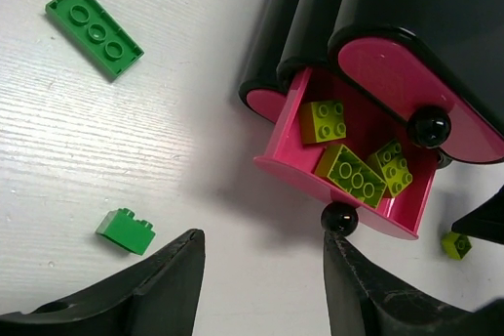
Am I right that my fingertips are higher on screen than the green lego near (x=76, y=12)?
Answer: no
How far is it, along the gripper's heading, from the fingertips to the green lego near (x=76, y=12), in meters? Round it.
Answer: 0.20 m
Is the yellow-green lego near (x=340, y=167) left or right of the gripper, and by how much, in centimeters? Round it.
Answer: right 6 cm
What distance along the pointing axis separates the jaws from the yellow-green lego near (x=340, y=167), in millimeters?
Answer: 133 mm
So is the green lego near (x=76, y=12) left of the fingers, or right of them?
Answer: left
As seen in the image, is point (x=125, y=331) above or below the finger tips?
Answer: below
